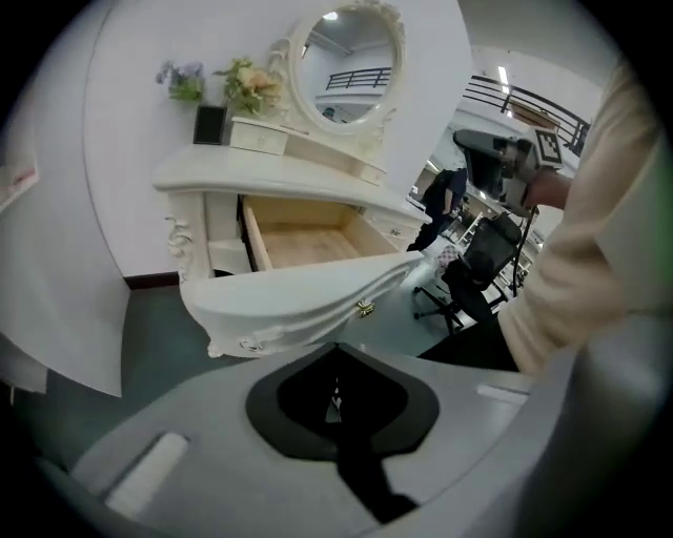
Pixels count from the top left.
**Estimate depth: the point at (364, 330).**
I'd say 116.3 centimetres.

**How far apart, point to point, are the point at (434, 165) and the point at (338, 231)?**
The distance is about 685.5 centimetres.

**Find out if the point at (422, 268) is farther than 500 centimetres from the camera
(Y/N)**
N

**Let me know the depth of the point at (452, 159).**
420.1 centimetres or so.

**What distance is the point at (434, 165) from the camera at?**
It's 489.6 centimetres away.

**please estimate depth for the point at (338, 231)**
The point at (338, 231) sits about 51.3 centimetres away.

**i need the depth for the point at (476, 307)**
Approximately 118.6 centimetres.

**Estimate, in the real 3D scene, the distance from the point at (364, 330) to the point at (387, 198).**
I'd say 95.6 centimetres.

